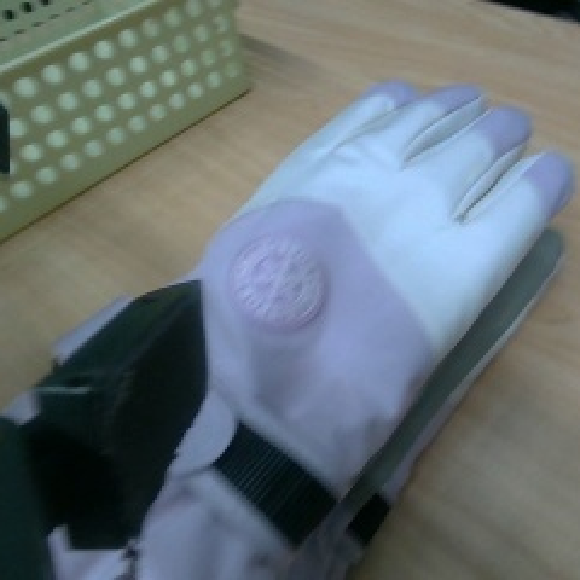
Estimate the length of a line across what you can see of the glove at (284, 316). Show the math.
Actual size ≈ 7.9 cm
Endpoints: (199, 265), (414, 395)
Size in pixels = √((414 − 199)² + (395 − 265)²) = 251 px
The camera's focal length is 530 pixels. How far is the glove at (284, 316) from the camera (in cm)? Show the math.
Distance = focal length × actual size ÷ size in pixels = 530 × 7.9 ÷ 251 = 16.7 cm
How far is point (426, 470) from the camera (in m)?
0.19
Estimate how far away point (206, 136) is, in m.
0.34
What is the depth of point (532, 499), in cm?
18.3
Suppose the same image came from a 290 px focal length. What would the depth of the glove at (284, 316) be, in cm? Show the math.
Distance = focal length × actual size ÷ size in pixels = 290 × 7.9 ÷ 251 = 9.1 cm
